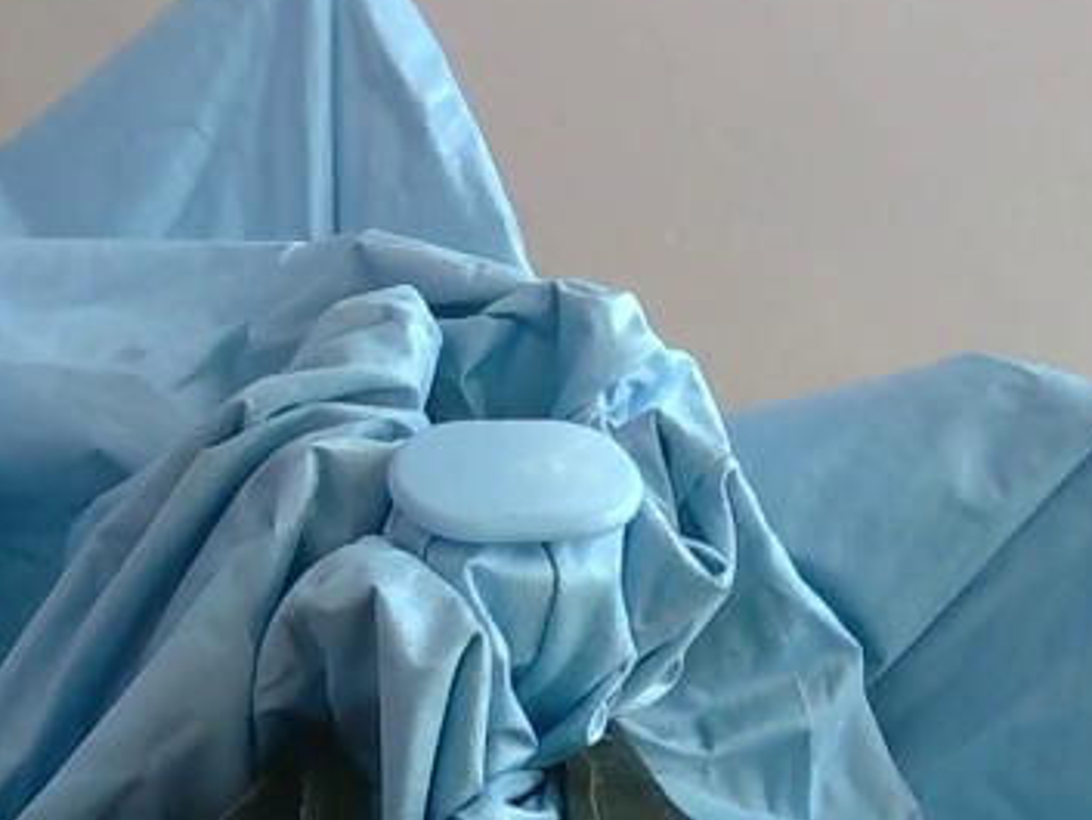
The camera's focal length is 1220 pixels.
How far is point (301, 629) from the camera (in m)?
0.112
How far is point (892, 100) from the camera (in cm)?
59.2
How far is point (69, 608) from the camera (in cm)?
13.9
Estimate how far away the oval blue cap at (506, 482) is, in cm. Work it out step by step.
Actual span ≈ 2.5 cm
Endpoints: (391, 482), (641, 482)
Span in pixels = 641 - 391 = 250 px
Distance = focal length * actual span / span in pixels = 1220 * 2.5 / 250 = 12.2 cm
